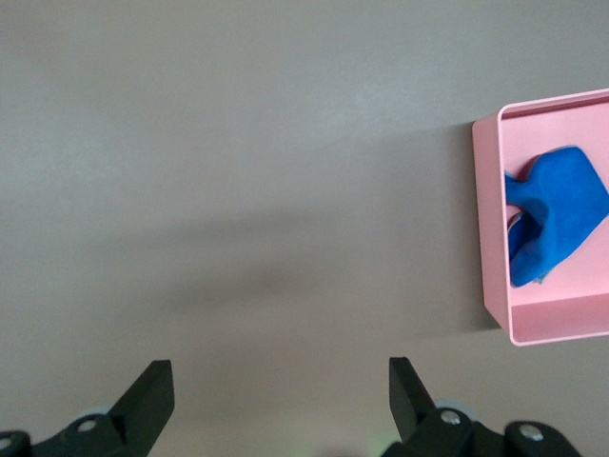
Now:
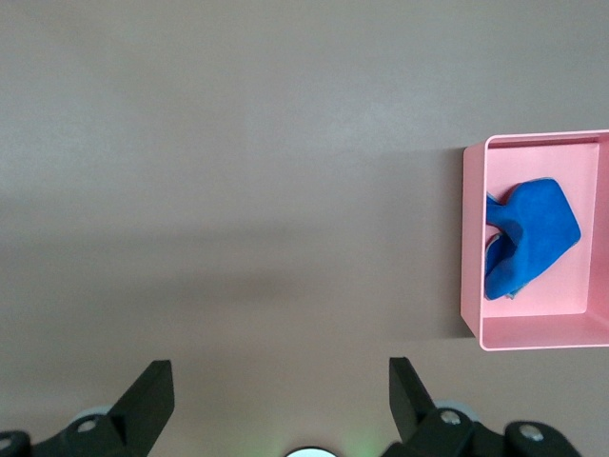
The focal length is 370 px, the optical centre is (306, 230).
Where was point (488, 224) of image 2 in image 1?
[508, 204]
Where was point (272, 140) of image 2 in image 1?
[259, 136]
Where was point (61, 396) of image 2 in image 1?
hidden
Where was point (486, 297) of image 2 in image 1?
[512, 284]
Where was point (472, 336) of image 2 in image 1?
[499, 329]
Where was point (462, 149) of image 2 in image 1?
[471, 124]
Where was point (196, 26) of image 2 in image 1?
[161, 18]
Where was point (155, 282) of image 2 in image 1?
[151, 302]
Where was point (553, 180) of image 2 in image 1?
[576, 148]
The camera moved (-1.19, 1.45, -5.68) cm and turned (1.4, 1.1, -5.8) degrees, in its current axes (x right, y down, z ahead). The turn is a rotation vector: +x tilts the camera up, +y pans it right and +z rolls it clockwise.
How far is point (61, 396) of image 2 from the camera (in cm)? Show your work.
Match in image 1: hidden, so can't triangulate
Depth by eye ≈ 71.2 cm
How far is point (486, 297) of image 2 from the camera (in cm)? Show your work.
Match in image 1: (512, 284)
Lens distortion: small
With the camera's turn undone = (512, 284) rotated by (-1.4, -1.1, 5.8) degrees = (497, 313)
Shift in y = 313 − 297 = 16 px
Pixels from centre = 313 − 230 = 83 px
Depth = (focal length × move down − pixels from centre × move ahead) ÷ shift = (370 × 1.45 − 83 × (-5.68)) ÷ 16 = (536.5 − (-471.44)) ÷ 16 = 1007.94 ÷ 16 = 63.0 cm
